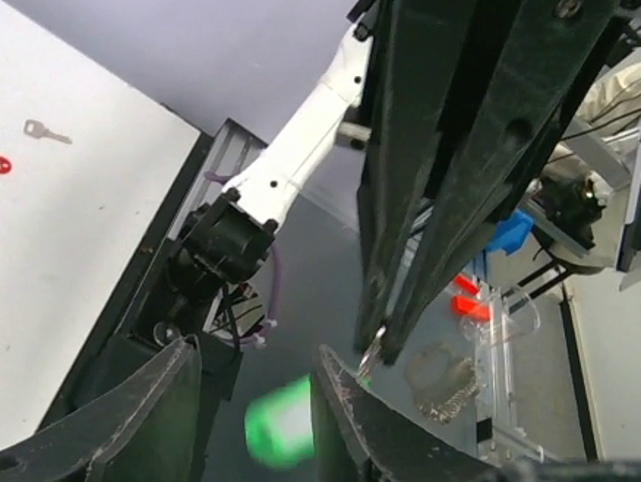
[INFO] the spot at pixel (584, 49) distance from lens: 6.3 inches
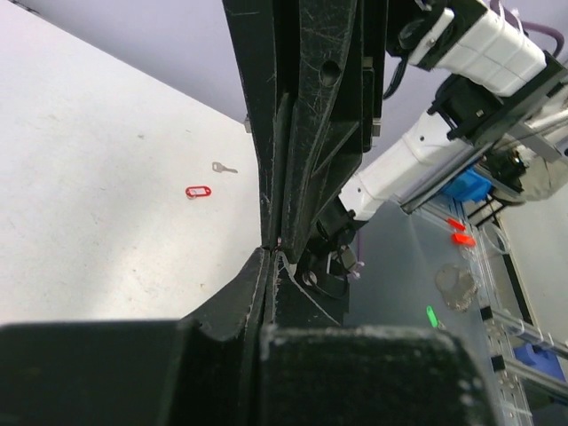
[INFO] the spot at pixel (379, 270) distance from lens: 29.4 inches
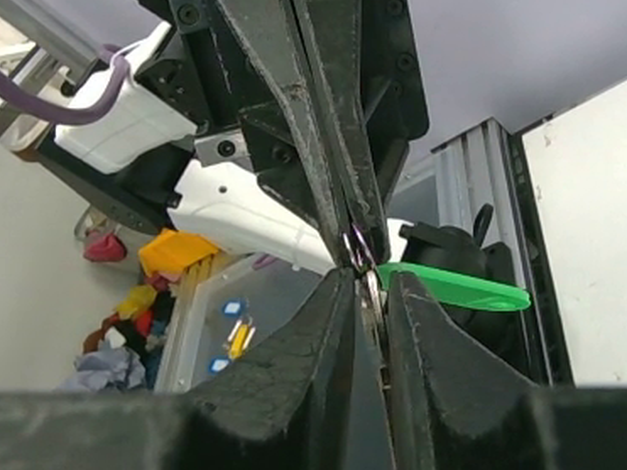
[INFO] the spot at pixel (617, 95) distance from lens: 26.1 inches
